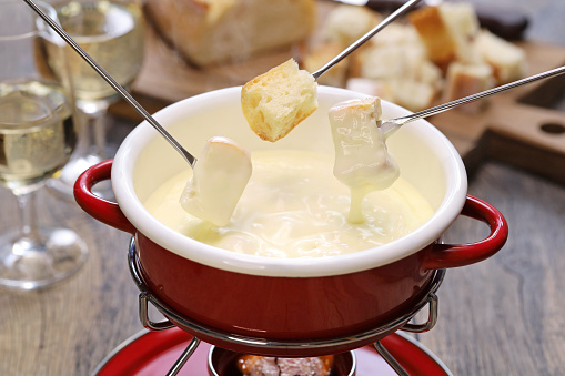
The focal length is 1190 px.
<question>what is distance of the crusty bread near (279, 100) to the camera
I need it in centimeters.</question>
<answer>62.5 cm</answer>
<question>What's the actual width across the bread piece near (217, 181)? I need it in centimeters.</question>
<answer>2.7 cm</answer>
<question>In the real world, how wide is the crusty bread near (279, 100)? I need it in centimeters.</question>
<answer>4.1 cm</answer>
